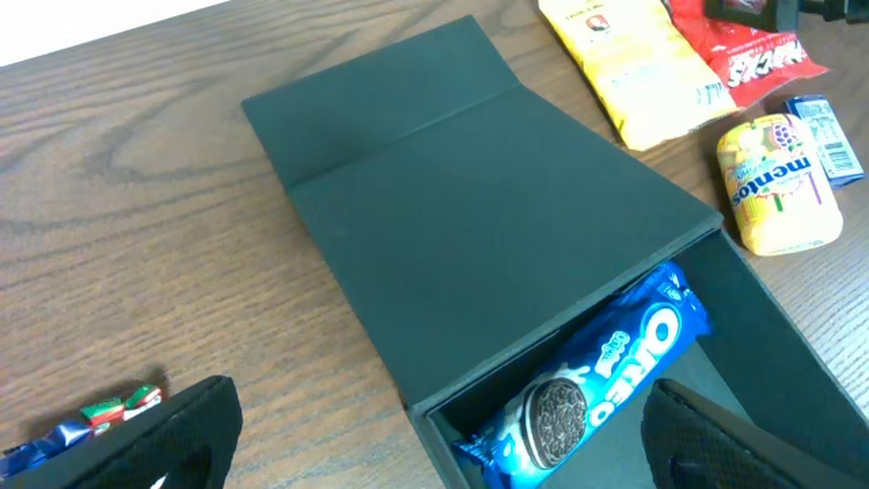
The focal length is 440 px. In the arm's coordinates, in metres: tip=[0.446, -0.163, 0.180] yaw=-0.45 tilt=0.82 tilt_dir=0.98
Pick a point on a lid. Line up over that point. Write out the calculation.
Lid: at (486, 218)
Going straight down, the gripper lands at: (400, 403)
Offset right in the picture ≈ 0.050 m
Offset up in the picture ≈ 0.104 m
Picture right, in the arm's axes = (cos(yaw), sin(yaw)) = (cos(-0.45), sin(-0.45)) = (0.900, -0.435)
Picture up, in the arm's axes = (-sin(yaw), cos(yaw)) = (0.435, 0.900)
Move = offset right * picture right + offset up * picture up = 0.050 * (0.900, -0.435) + 0.104 * (0.435, 0.900) = (0.090, 0.072) m
New position = tip + move = (0.446, -0.163) + (0.090, 0.072) = (0.536, -0.091) m
Distance to move = sqrt(0.090^2 + 0.072^2) = 0.115 m
Lined up already (within 0.02 m)? 0.115 >= 0.02, so no
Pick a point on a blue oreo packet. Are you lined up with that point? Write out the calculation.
Blue oreo packet: at (619, 352)
Going straight down, the gripper lands at: (400, 403)
Offset right in the picture ≈ 0.130 m
Offset up in the picture ≈ 0.028 m
Picture right, in the arm's axes = (cos(yaw), sin(yaw)) = (cos(-0.45), sin(-0.45)) = (0.900, -0.435)
Picture up, in the arm's axes = (-sin(yaw), cos(yaw)) = (0.435, 0.900)
Move = offset right * picture right + offset up * picture up = 0.130 * (0.900, -0.435) + 0.028 * (0.435, 0.900) = (0.129, -0.031) m
New position = tip + move = (0.446, -0.163) + (0.129, -0.031) = (0.575, -0.194) m
Distance to move = sqrt(0.129^2 + (-0.031)^2) = 0.133 m
Lined up (within 0.02 m)? 0.133 >= 0.02, so no
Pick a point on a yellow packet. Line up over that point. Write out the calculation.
Yellow packet: at (661, 93)
Going straight down, the gripper lands at: (400, 403)
Offset right in the picture ≈ 0.194 m
Offset up in the picture ≈ 0.224 m
Picture right, in the arm's axes = (cos(yaw), sin(yaw)) = (cos(-0.45), sin(-0.45)) = (0.900, -0.435)
Picture up, in the arm's axes = (-sin(yaw), cos(yaw)) = (0.435, 0.900)
Move = offset right * picture right + offset up * picture up = 0.194 * (0.900, -0.435) + 0.224 * (0.435, 0.900) = (0.272, 0.117) m
New position = tip + move = (0.446, -0.163) + (0.272, 0.117) = (0.718, -0.046) m
Distance to move = sqrt(0.272^2 + 0.117^2) = 0.296 m
Lined up already (within 0.02 m)? 0.296 >= 0.02, so no
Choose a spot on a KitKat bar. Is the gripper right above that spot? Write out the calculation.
KitKat bar: at (755, 59)
Going straight down, the gripper lands at: (400, 403)
Offset right in the picture ≈ 0.295 m
Offset up in the picture ≈ 0.277 m
Picture right, in the arm's axes = (cos(yaw), sin(yaw)) = (cos(-0.45), sin(-0.45)) = (0.900, -0.435)
Picture up, in the arm's axes = (-sin(yaw), cos(yaw)) = (0.435, 0.900)
Move = offset right * picture right + offset up * picture up = 0.295 * (0.900, -0.435) + 0.277 * (0.435, 0.900) = (0.386, 0.121) m
New position = tip + move = (0.446, -0.163) + (0.386, 0.121) = (0.832, -0.042) m
Distance to move = sqrt(0.386^2 + 0.121^2) = 0.405 m
Lined up (within 0.02 m)? 0.405 >= 0.02, so no
